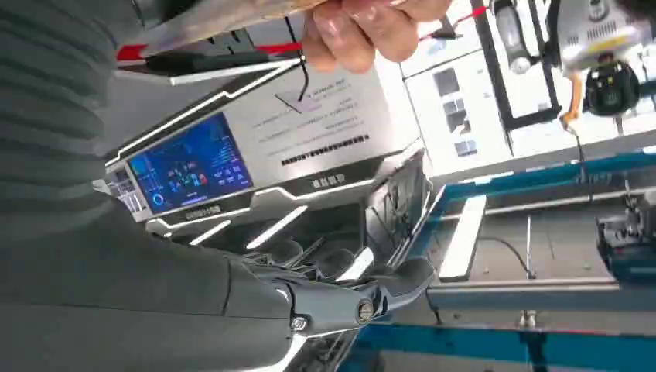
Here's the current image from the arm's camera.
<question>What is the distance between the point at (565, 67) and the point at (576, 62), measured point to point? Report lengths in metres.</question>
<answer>0.04 m</answer>
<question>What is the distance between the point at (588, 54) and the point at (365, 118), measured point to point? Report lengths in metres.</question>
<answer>3.37 m</answer>
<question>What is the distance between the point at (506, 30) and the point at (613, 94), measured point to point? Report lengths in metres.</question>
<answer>0.51 m</answer>
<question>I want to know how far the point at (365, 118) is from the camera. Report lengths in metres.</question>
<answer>4.57 m</answer>
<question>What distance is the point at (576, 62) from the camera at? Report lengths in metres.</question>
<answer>1.31 m</answer>
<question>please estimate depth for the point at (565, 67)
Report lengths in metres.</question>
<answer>1.35 m</answer>
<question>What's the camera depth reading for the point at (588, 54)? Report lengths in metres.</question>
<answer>1.27 m</answer>
